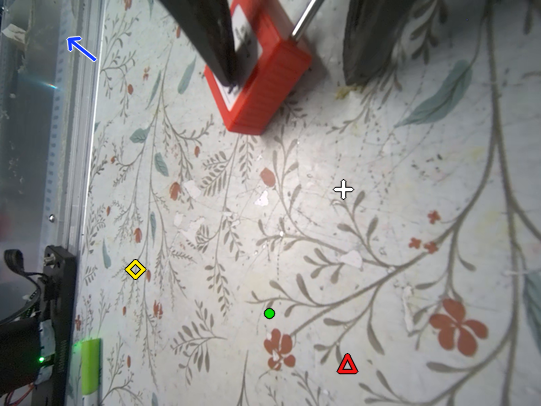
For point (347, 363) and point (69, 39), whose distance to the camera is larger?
point (69, 39)
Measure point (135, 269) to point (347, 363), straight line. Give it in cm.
17.2 cm
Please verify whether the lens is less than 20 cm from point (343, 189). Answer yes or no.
yes
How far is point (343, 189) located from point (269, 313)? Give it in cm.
6.9 cm
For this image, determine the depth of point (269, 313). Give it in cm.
11.6 cm
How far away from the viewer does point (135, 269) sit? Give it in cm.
19.3 cm
